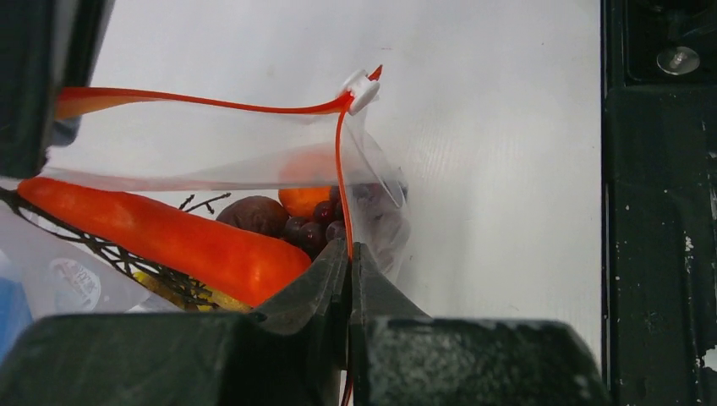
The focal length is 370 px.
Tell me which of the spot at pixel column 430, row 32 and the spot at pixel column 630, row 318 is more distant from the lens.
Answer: spot at pixel column 430, row 32
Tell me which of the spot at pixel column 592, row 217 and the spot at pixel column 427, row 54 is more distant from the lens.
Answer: spot at pixel column 427, row 54
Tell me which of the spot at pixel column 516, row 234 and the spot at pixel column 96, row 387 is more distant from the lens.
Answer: spot at pixel column 516, row 234
